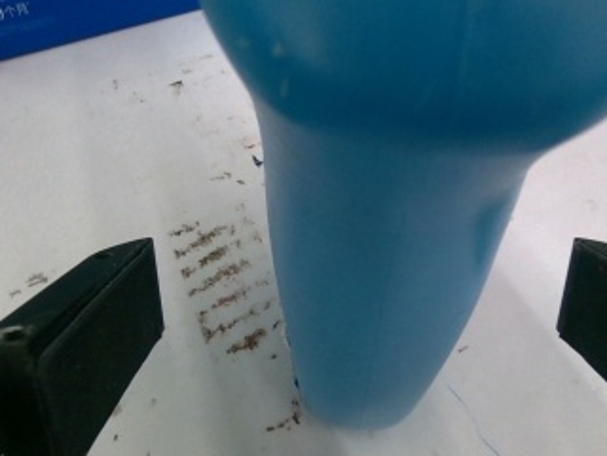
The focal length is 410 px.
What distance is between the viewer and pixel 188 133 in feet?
0.79

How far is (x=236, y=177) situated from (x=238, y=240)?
4.0cm

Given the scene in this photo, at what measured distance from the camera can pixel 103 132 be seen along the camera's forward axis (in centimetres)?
24.6

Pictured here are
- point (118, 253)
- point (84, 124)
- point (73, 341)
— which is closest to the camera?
point (73, 341)

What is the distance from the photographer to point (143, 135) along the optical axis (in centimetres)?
24.2

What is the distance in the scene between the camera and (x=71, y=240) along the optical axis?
202mm

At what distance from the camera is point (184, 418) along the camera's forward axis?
0.499 ft

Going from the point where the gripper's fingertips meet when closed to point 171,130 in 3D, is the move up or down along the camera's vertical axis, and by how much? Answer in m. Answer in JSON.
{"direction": "up", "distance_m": 0.063}

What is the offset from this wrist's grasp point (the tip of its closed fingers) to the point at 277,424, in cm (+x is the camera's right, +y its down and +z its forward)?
(-2.2, 6.4, 3.7)

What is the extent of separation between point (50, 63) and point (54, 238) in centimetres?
15.6

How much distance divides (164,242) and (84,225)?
4.4 centimetres

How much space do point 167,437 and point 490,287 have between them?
0.14m

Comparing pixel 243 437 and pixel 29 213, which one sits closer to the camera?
pixel 243 437

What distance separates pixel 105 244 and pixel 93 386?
0.474ft

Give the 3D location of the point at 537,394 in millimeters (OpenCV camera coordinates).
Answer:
(86, 61, 147)

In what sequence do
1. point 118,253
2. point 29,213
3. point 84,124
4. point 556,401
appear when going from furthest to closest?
1. point 84,124
2. point 29,213
3. point 556,401
4. point 118,253

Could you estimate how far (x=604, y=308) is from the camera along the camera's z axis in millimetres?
79

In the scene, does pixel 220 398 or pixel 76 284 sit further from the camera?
pixel 220 398

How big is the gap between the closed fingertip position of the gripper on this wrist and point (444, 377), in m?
0.08

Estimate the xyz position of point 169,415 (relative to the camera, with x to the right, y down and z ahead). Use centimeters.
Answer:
(-4.9, 6.9, 15.3)

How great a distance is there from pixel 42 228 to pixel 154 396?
10.8cm

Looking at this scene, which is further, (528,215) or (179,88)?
(179,88)

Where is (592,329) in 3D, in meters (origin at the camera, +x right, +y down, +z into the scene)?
(0.060, 0.021, 0.082)

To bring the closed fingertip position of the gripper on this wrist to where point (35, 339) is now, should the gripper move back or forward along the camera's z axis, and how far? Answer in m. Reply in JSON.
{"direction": "back", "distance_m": 0.054}

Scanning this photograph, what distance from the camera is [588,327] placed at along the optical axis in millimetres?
83

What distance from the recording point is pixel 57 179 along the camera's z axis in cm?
22.6

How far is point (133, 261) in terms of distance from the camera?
0.08 metres
